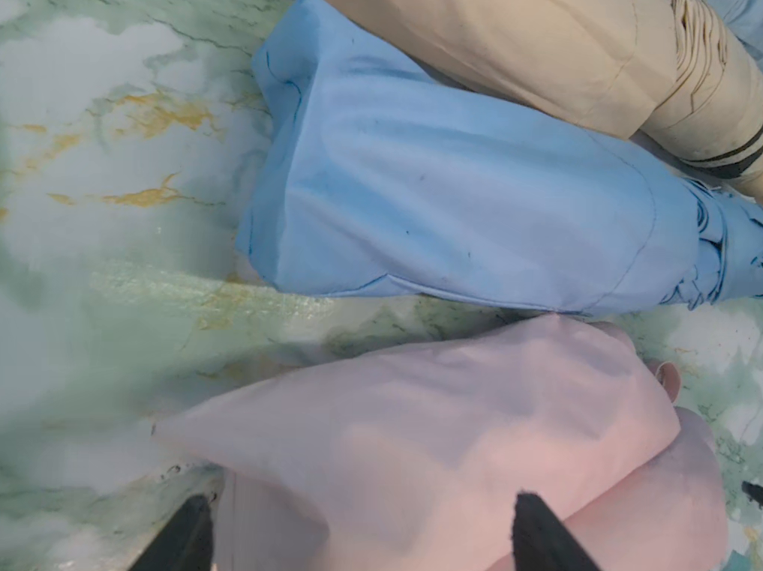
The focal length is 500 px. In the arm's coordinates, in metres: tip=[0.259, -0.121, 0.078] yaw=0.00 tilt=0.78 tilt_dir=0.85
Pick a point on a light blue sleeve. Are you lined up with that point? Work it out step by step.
Light blue sleeve: at (427, 186)
Where the gripper would land if lowered straight down: (231, 437)
Gap right in the picture ≈ 0.037 m
Gap up in the picture ≈ 0.067 m
Picture right, in the arm's axes = (cos(yaw), sin(yaw)) = (cos(0.00), sin(0.00)) = (1.000, 0.000)
Picture up, in the arm's axes = (-sin(yaw), cos(yaw)) = (0.000, 1.000)
Move = gap right × picture right + gap up × picture up = 0.037 × (1.000, 0.000) + 0.067 × (0.000, 1.000) = (0.037, 0.067) m
Goal = tip + move = (0.259, -0.121) + (0.037, 0.067) = (0.296, -0.054) m
Distance to move = √(0.037² + 0.067²) = 0.077 m
Lined up (within 0.02 m)? 0.077 ≥ 0.02, so no
